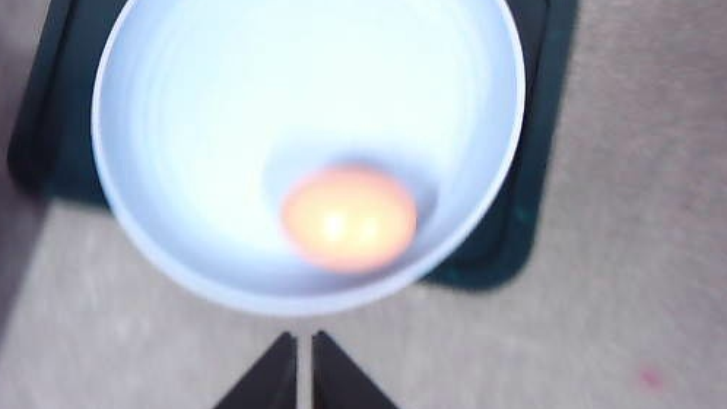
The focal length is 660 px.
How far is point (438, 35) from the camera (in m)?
0.31
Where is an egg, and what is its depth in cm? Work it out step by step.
Pixel: (349, 216)
Endpoints: (282, 219), (416, 219)
Size in pixels = 416 − 282 = 134 px
Physical size ≈ 5.8 cm
Depth = focal length × physical size / size in pixels = 660 × 5.8 / 134 = 28.6 cm
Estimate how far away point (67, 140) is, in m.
0.35
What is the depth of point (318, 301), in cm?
28.0
